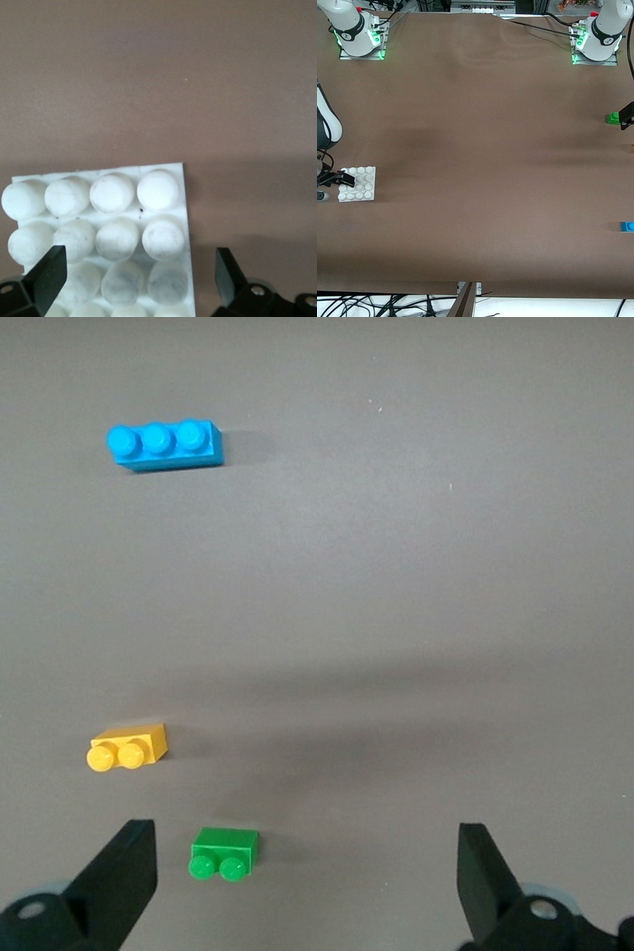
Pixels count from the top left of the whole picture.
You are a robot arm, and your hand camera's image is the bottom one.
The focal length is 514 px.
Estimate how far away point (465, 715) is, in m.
0.544
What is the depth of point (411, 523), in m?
0.517
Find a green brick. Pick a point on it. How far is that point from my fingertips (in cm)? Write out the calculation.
Where the fingertips would meet: pixel (310, 833), depth ≈ 16.4 cm
Green brick: pixel (226, 852), depth ≈ 52.6 cm
Forward = object depth − fingertip depth = 52.6 − 16.4 = 36.2 cm
Right of the fingertips ≈ -10.9 cm
Down from the fingertips ≈ 15.8 cm
Total distance = √(forward² + right² + down²) = √(36.2² + (-10.9)² + 15.8²) = 41.0 cm
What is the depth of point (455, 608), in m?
0.528
